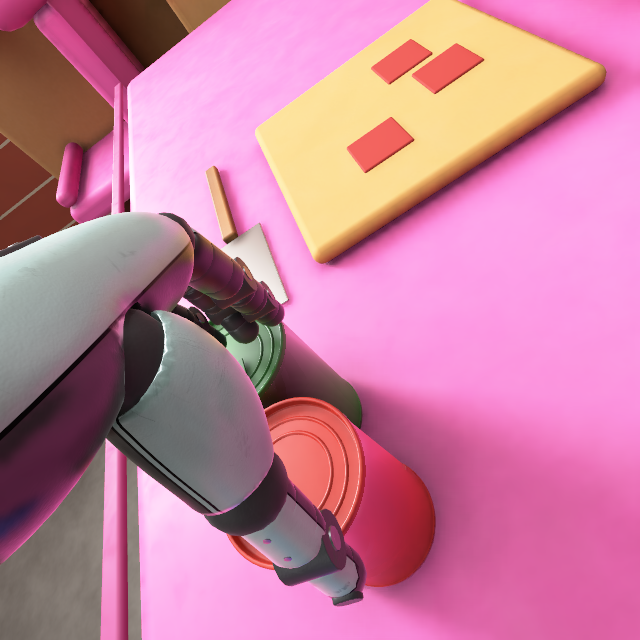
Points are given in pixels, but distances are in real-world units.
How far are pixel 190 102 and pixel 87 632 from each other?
1.39 meters

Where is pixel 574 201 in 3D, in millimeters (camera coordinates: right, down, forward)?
(170, -79, 298)

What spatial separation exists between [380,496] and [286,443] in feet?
0.15

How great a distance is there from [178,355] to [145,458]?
0.87 inches

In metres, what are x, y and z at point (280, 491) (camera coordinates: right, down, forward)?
(-0.010, 0.042, 0.108)

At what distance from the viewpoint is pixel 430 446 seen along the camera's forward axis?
10.26 inches

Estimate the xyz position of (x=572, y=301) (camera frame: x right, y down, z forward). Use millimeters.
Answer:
(150, -11, 265)

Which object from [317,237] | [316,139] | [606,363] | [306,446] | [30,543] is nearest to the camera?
[306,446]

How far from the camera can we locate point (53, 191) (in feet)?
7.20

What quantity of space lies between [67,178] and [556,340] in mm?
1457

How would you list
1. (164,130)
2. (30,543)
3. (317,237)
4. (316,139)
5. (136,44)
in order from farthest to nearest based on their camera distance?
(30,543), (136,44), (164,130), (316,139), (317,237)

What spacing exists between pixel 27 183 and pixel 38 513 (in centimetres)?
256.8

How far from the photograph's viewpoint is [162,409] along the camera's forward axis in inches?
3.33

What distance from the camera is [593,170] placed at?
30.4 centimetres

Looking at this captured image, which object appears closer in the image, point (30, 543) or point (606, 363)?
point (606, 363)

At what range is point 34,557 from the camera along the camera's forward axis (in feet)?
4.86

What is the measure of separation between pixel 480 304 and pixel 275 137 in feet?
1.05

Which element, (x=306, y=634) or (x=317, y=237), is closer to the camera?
(x=306, y=634)

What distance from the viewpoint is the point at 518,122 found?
33.7cm

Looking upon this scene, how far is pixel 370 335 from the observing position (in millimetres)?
321

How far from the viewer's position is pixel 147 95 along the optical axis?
855 millimetres

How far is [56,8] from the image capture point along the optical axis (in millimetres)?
999

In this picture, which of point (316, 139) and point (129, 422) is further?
point (316, 139)
